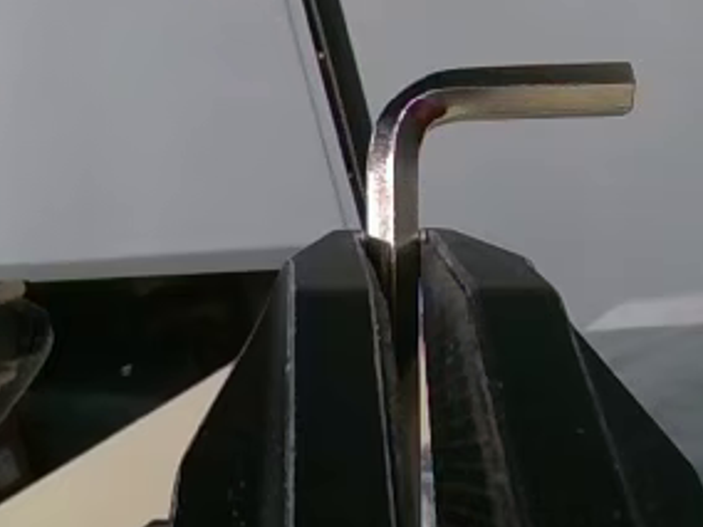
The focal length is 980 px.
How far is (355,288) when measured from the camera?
8.0cm

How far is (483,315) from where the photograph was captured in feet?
0.253

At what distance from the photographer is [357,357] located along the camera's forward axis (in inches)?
2.87

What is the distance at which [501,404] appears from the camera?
7.0 centimetres

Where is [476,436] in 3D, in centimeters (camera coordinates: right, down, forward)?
(0.9, 1.2, 7.2)

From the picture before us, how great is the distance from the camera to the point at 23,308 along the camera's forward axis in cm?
17.6

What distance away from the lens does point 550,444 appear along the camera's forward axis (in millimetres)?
68

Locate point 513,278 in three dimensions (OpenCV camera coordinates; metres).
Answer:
(0.013, 0.001, 0.081)

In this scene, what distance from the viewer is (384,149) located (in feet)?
0.334

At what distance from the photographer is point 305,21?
101.7cm

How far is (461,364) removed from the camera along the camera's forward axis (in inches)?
3.06
